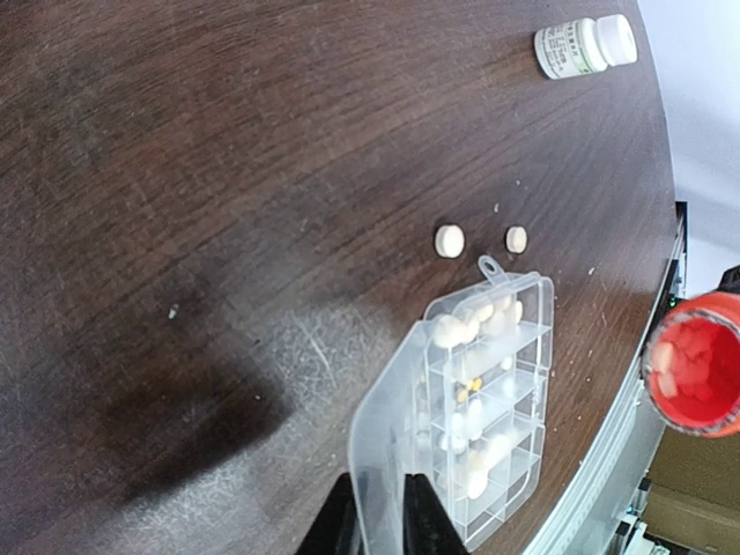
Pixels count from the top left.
- Which is further off, point (692, 241) or point (442, 295)?
- Point (692, 241).
- Which is further off, point (296, 457) or point (517, 268)?
- Point (517, 268).
- Which is further off, point (530, 146) or point (187, 15)?
- Point (530, 146).
- Check whether the distance from the camera to point (142, 498) exceeds 16 centimeters.
- No.
- Give me the direct distance from point (517, 268) to point (296, 457). (in cm)
- 12.6 centimeters.
- Distance from point (142, 498) to point (692, 241), in cm?
- 75.4 centimeters.
